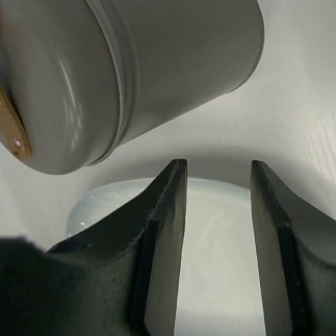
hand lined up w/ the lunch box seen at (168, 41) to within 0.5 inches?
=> nope
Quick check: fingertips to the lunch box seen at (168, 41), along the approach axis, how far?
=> 78 millimeters more.
